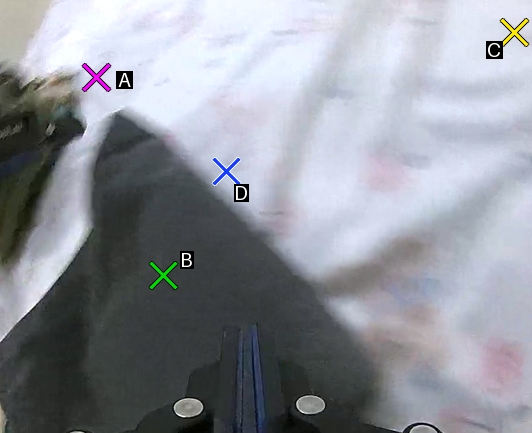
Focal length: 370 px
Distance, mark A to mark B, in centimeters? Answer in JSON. {"answer_cm": 37.1}
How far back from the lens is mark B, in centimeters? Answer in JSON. {"answer_cm": 20.8}
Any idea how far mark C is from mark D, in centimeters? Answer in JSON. {"answer_cm": 19.0}
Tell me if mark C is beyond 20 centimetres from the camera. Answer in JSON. {"answer": false}
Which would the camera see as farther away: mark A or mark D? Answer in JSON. {"answer": "mark A"}
